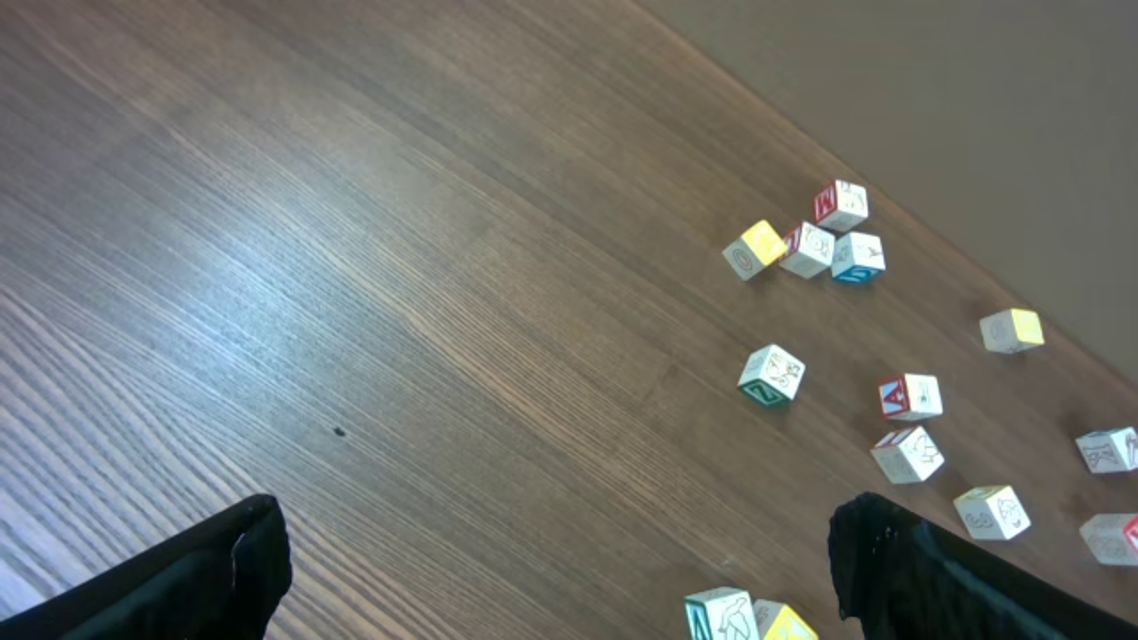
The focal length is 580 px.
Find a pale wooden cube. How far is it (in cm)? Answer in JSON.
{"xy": [1009, 328], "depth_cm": 49.5}
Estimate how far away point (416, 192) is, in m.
0.408
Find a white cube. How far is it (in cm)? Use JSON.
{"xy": [989, 507], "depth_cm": 41.7}
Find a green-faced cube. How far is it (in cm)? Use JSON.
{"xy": [776, 370], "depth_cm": 40.5}
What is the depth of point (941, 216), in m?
0.536
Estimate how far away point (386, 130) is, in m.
0.420
